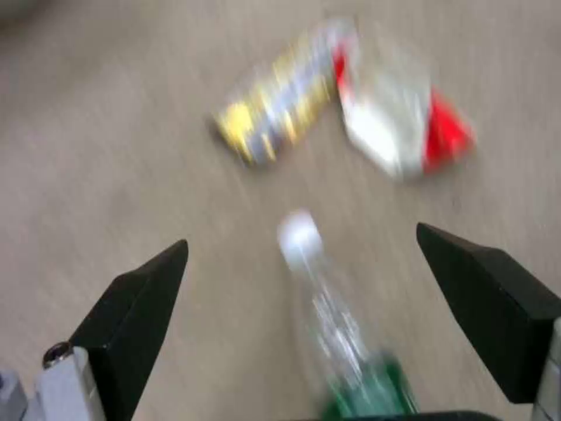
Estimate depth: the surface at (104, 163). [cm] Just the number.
26.3
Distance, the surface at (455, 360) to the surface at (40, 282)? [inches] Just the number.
12.5
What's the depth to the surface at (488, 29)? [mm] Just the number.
341
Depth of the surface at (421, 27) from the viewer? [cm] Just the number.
34.0
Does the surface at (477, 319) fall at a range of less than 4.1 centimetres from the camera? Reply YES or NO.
NO
